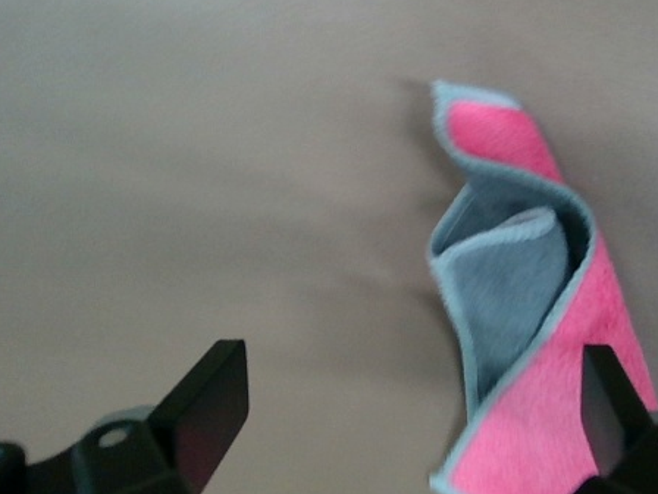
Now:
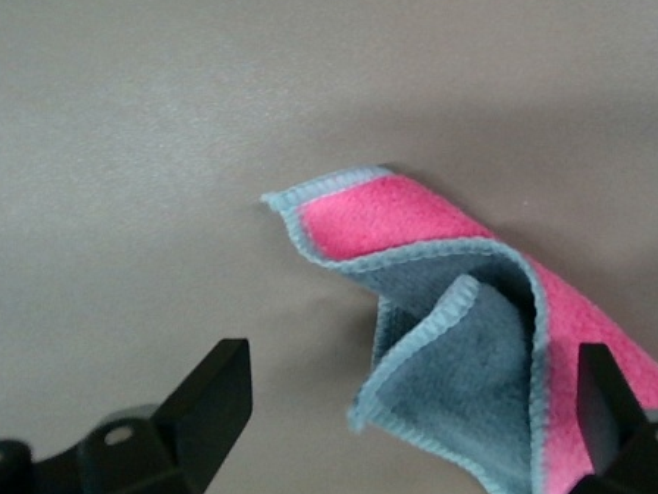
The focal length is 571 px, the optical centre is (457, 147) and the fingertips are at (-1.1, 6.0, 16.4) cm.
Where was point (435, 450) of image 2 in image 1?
[455, 318]
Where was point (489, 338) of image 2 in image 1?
[549, 259]
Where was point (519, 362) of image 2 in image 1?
[557, 284]
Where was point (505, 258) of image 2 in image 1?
[577, 211]
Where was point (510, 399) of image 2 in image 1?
[539, 304]
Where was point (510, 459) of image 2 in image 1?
[509, 345]
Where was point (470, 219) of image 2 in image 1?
[559, 171]
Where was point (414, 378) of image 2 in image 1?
[482, 262]
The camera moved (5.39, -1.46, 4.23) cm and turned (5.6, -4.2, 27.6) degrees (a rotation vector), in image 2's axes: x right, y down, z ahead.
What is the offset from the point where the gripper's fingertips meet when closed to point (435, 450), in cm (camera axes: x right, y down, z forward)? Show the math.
Match in image 1: (455, 318)
Lens distortion: small
With the camera's turn undone = (455, 318) rotated by (-5.6, 4.2, -27.6) degrees = (592, 351)
Parallax in x = 592 − 435 = 157 px
Pixels from centre = 592 − 457 = 135 px
Depth = (focal length × move right − pixels from centre × move ahead) ÷ parallax = (571 × 5.39 − 135 × 4.23) ÷ 157 = (3077.69 − 571.05) ÷ 157 = 2506.64 ÷ 157 = 16.0 cm
Right of the camera = (x − centre x) × depth ÷ focal length = (435 − 457) × 16.0 ÷ 571 = -0.6 cm
Down from the camera = (y − centre y) × depth ÷ focal length = (450 − 147) × 16.0 ÷ 571 = 8.5 cm
From the fingertips = (right, down, depth) − fingertips = (-0.6, 8.5, 16.0) − (-1.1, 6.0, 16.4) = (0.5, 2.5, -0.4) cm
Between the fingers? no
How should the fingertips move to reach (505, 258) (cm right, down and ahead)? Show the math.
Match in image 1: (577, 211)
Lens distortion: small
With the camera's turn undone = (577, 211) rotated by (-5.6, 4.2, -27.6) degrees = (651, 193)
Parallax in x = 651 − 505 = 146 px
Pixels from centre = 651 − 457 = 194 px
Depth = (focal length × move right − pixels from centre × move ahead) ÷ parallax = (571 × 5.39 − 194 × 4.23) ÷ 146 = (3077.69 − 820.62) ÷ 146 = 2257.07 ÷ 146 = 15.5 cm
Right of the camera = (x − centre x) × depth ÷ focal length = (505 − 457) × 15.5 ÷ 571 = 1.3 cm
Down from the camera = (y − centre y) × depth ÷ focal length = (258 − 147) × 15.5 ÷ 571 = 3.0 cm
From the fingertips = (right, down, depth) − fingertips = (1.3, 3.0, 15.5) − (-1.1, 6.0, 16.4) = (2.4, -3.0, -0.9) cm
Between the fingers? no
